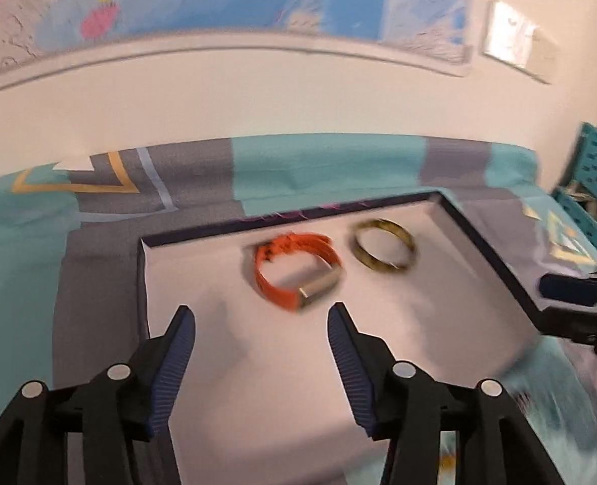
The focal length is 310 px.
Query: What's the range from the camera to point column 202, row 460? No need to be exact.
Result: 135 millimetres
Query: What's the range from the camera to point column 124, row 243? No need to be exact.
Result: 232 millimetres
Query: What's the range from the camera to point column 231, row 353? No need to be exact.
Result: 186 millimetres
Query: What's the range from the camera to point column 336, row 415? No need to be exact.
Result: 168 millimetres
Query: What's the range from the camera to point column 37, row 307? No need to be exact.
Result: 173 millimetres
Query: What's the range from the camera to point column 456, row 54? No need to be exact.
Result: 310 millimetres
